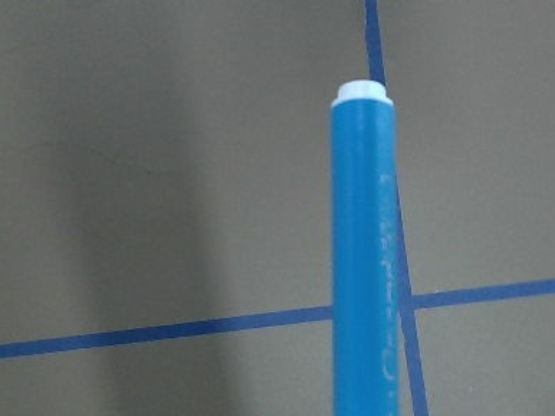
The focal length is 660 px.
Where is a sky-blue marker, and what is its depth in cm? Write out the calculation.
Pixel: (364, 219)
Edge pixels: (333, 314), (395, 313)
Apparent size = √((395 - 333)² + (314 - 313)²) = 62 px
Physical size ≈ 1.4 cm
Distance from the camera = focal length × physical size / apparent size = 660 × 1.4 / 62 = 14.9 cm
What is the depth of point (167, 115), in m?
0.469
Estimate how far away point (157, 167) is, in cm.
47.2
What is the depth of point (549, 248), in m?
0.458
